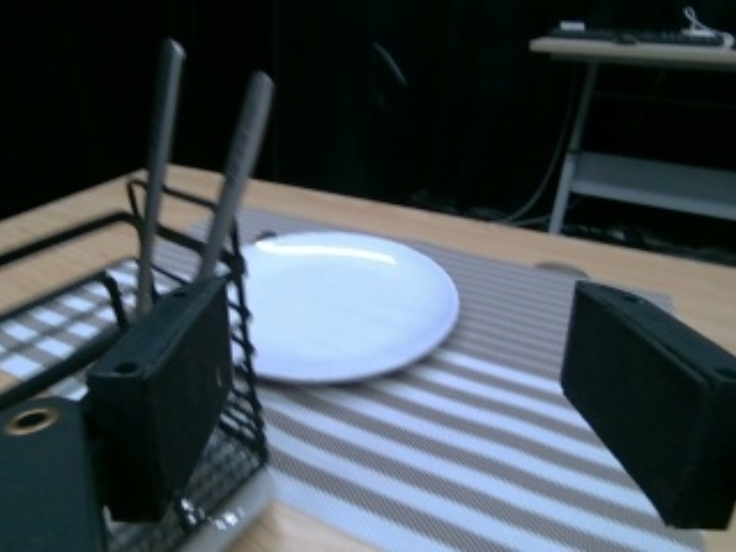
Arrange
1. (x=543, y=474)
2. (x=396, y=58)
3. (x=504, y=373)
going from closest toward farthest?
(x=543, y=474) → (x=504, y=373) → (x=396, y=58)

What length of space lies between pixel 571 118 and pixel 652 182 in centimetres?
37.7

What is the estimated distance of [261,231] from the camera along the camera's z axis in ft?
1.672

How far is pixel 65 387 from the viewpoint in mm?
305

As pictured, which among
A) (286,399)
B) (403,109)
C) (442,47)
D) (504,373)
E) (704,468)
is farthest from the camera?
(442,47)

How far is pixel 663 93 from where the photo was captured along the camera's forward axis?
1663mm

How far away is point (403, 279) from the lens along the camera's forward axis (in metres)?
0.411

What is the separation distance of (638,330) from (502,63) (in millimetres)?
2036

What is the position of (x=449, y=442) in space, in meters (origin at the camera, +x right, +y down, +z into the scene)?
(0.044, 0.091, 0.273)

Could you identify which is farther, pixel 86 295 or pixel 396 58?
pixel 396 58

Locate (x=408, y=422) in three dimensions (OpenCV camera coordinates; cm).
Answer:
(2.3, 8.3, 28.6)

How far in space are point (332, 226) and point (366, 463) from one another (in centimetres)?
30.6

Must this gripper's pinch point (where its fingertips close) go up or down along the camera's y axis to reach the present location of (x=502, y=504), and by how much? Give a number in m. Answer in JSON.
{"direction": "down", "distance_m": 0.104}

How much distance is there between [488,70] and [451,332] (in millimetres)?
1812

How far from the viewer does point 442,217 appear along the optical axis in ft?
1.800

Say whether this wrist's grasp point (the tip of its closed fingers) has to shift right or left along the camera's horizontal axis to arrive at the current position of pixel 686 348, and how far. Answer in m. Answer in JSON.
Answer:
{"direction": "right", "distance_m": 0.040}

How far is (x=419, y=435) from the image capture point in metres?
0.277

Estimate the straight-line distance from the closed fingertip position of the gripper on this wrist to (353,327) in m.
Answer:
0.247

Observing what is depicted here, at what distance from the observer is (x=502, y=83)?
6.289 feet

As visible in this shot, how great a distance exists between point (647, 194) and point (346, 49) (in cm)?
107.1

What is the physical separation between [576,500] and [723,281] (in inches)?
11.84

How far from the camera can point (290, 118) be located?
1511 mm

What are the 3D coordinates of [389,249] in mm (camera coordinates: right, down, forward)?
(19, -23, 440)

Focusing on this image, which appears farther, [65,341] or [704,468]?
[65,341]

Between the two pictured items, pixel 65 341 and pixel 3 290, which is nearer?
pixel 65 341

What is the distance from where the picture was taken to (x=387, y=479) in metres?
0.252

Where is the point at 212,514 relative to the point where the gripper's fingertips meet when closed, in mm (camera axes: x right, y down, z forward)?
(-74, 99, 106)
